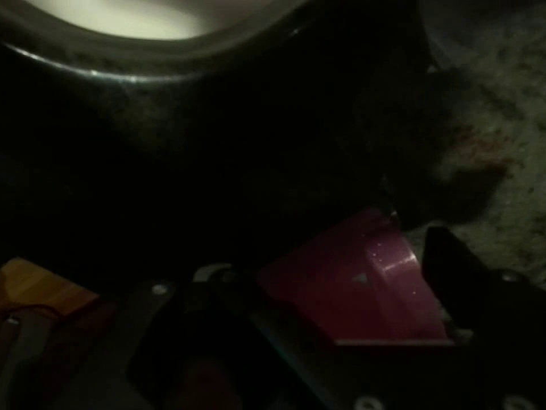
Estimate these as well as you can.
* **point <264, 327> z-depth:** 9.2 centimetres
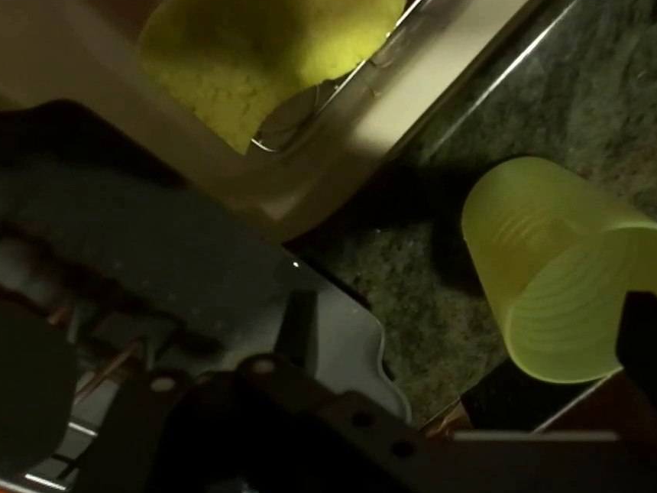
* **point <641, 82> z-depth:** 24.9 centimetres
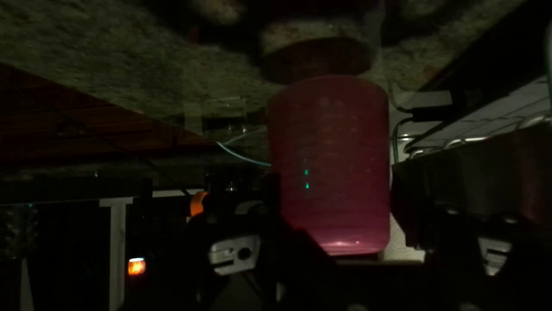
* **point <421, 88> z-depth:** 27.4 centimetres
